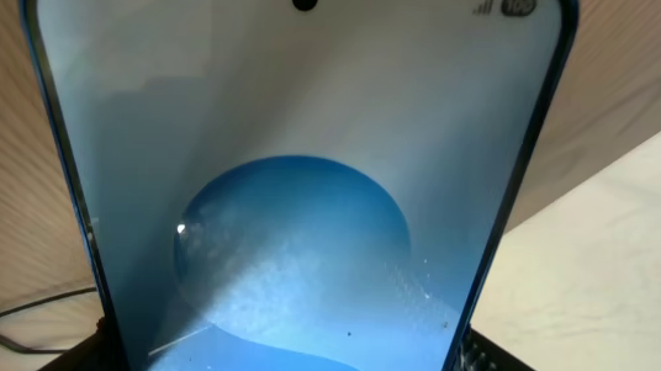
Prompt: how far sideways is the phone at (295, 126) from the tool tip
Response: Right by 0.002 meters

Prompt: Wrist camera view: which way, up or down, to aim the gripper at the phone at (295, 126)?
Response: Up

